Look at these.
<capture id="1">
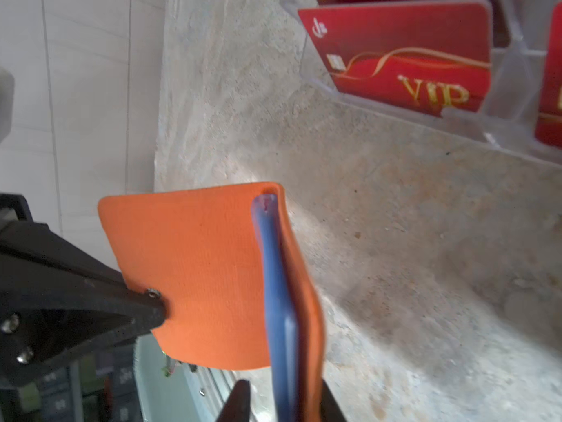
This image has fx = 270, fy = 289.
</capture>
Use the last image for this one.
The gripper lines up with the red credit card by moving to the right.
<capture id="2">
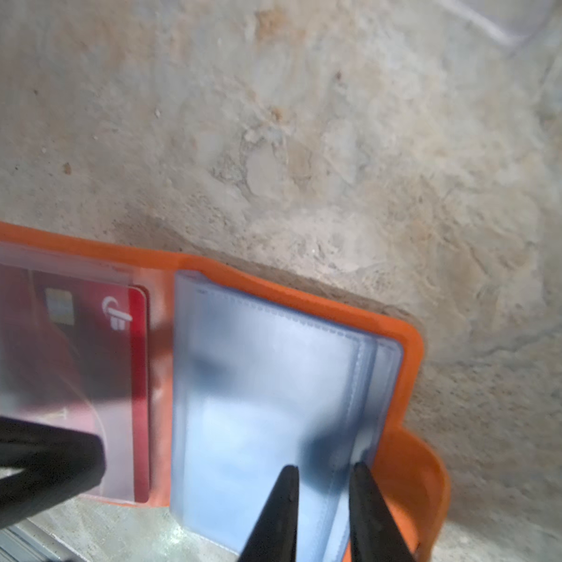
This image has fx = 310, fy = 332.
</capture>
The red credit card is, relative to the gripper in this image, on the left.
